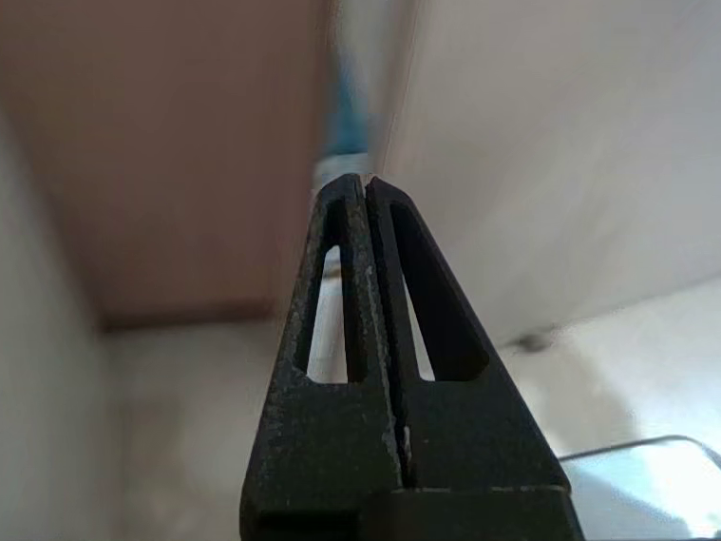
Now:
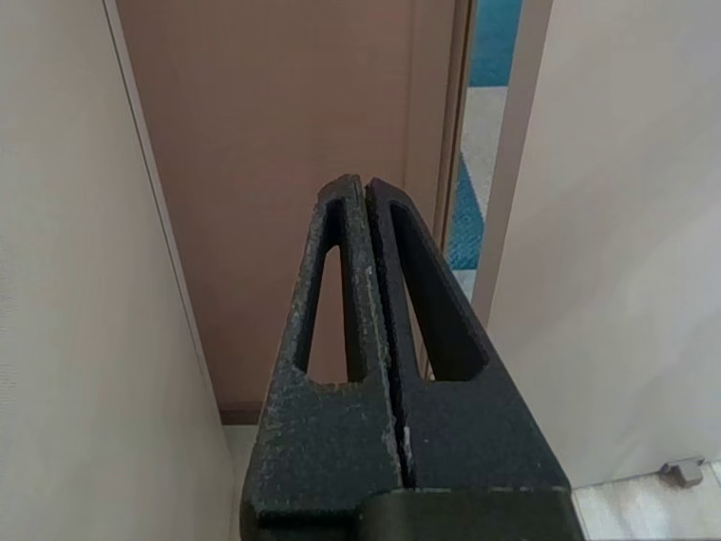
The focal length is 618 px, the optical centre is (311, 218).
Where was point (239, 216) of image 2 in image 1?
[97, 128]
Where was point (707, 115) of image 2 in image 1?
[586, 30]
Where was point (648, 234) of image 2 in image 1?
[520, 144]
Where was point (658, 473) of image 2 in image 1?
[518, 342]
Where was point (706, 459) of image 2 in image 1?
[555, 326]
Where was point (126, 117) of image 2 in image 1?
out of view
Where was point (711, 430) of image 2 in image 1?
[558, 301]
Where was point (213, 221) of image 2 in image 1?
[66, 135]
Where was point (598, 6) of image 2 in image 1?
out of view
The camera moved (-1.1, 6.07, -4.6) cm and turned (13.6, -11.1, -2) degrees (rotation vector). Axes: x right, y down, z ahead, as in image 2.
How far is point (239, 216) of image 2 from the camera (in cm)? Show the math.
In image 1: (97, 128)
Lens distortion: small
Corrected for the turn = (97, 128) rotated by (-13.6, 11.1, 2) degrees = (226, 272)
Disparity in y = 272 - 216 = 56 px
Pixels from centre = 272 - 218 = 54 px
Depth = (focal length × move down - pixels from centre × move ahead) / disparity = (618 × 6.07 - 54 × (-4.6)) / 56 = (3751.26 - (-248.4)) / 56 = 3999.66 / 56 = 71.4 cm
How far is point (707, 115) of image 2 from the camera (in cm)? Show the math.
In image 1: (586, 30)
Lens distortion: small
Corrected for the turn = (586, 30) rotated by (-13.6, 11.1, 2) degrees = (733, 183)
Disparity in y = 183 - 115 = 68 px
Pixels from centre = 183 - 218 = -35 px
Depth = (focal length × move down - pixels from centre × move ahead) / disparity = (618 × 6.07 - (-35) × (-4.6)) / 68 = (3751.26 - 161) / 68 = 3590.26 / 68 = 52.8 cm
